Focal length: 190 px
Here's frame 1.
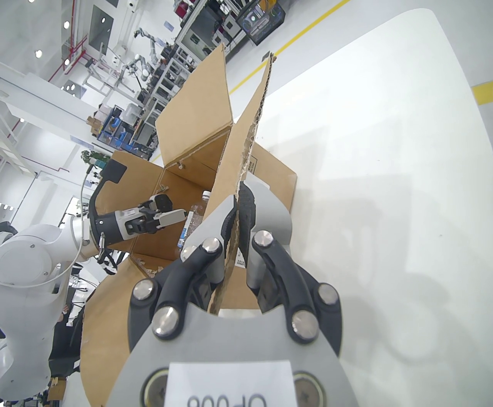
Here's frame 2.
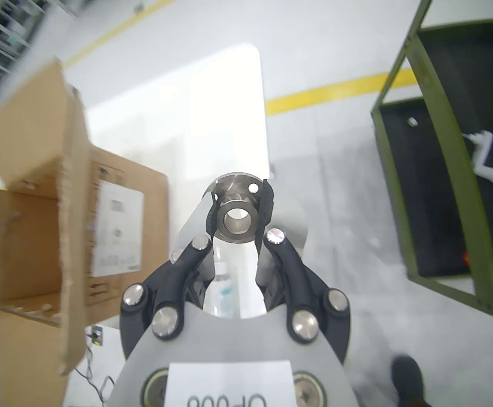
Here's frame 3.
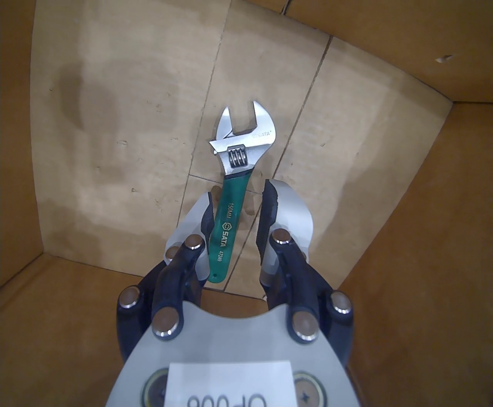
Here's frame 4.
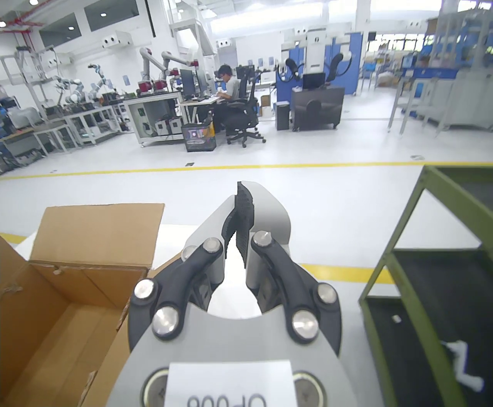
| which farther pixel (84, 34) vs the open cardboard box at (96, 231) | pixel (84, 34) |
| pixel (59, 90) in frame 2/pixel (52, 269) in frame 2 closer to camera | pixel (59, 90) in frame 2 |
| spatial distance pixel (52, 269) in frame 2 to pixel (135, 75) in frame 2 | 1655mm |
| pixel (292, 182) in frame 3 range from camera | 139mm |
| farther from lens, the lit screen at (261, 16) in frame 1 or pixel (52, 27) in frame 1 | pixel (52, 27) in frame 1 |
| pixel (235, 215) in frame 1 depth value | 106mm |
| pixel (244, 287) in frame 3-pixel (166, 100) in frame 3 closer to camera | pixel (166, 100) in frame 3 |
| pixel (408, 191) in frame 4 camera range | 1589mm |
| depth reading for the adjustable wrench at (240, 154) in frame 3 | 120mm |
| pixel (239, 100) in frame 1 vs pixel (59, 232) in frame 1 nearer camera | pixel (59, 232) in frame 1 |
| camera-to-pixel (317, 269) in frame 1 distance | 254mm |
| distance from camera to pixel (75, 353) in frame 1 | 1366mm |
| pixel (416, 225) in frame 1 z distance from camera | 188mm |
